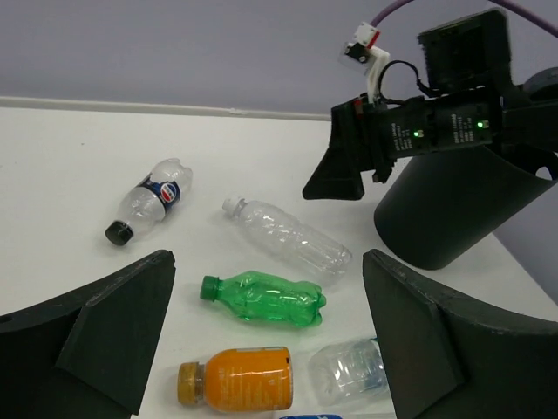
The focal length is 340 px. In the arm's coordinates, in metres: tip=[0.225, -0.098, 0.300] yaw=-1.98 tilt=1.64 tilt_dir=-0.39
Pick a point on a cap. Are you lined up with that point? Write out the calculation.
Cap: pixel (119, 233)
Going straight down, the gripper lands at: (185, 413)
Error right in the picture ≈ -0.121 m
Error up in the picture ≈ 0.186 m
Picture right, in the arm's axes = (cos(yaw), sin(yaw)) = (cos(-1.98), sin(-1.98)) = (-0.398, -0.917)
Picture up, in the arm's axes = (-sin(yaw), cos(yaw)) = (0.917, -0.398)
Move = error right * picture right + error up * picture up = -0.121 * (-0.398, -0.917) + 0.186 * (0.917, -0.398) = (0.219, 0.037) m
Goal = tip + move = (0.225, -0.098) + (0.219, 0.037) = (0.444, -0.061) m
Length of the move = sqrt(0.219^2 + 0.037^2) = 0.222 m
Lined up (within 0.02 m)? 0.222 >= 0.02, so no
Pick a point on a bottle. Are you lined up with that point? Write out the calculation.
Bottle: pixel (148, 202)
Going straight down, the gripper lands at: (185, 413)
Error right in the picture ≈ -0.098 m
Error up in the picture ≈ 0.236 m
Picture right, in the arm's axes = (cos(yaw), sin(yaw)) = (cos(-1.98), sin(-1.98)) = (-0.398, -0.917)
Picture up, in the arm's axes = (-sin(yaw), cos(yaw)) = (0.917, -0.398)
Move = error right * picture right + error up * picture up = -0.098 * (-0.398, -0.917) + 0.236 * (0.917, -0.398) = (0.255, -0.004) m
Goal = tip + move = (0.225, -0.098) + (0.255, -0.004) = (0.480, -0.102) m
Length of the move = sqrt(0.255^2 + (-0.004)^2) = 0.255 m
Lined up (within 0.02 m)? 0.255 >= 0.02, so no
